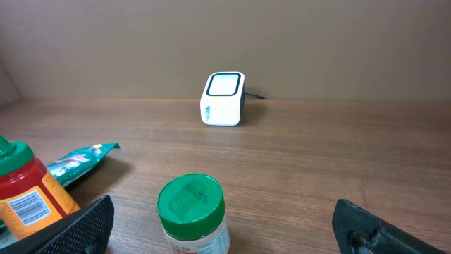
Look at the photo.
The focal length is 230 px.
Is the green packet near (74, 165) neither left of the centre nor in the exact middle of the photo? Answer: no
If this photo were flipped vertically, top to bottom, would the green packet near (74, 165) be on the right or left side of the jar lid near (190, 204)? Answer: left
If fog creeps into the image from the top edge, which of the jar lid or the green packet near (74, 165) is swallowed first? Answer: the green packet
With x increasing rightward, is the step dx from the image centre to the barcode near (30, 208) positive? Answer: no
Does `assert z(the green packet near (74, 165)) <= z(the jar lid)` pass, with z the distance along the camera's optical axis? Answer: no
Which side of the barcode is the jar lid on, left or right? Answer: right
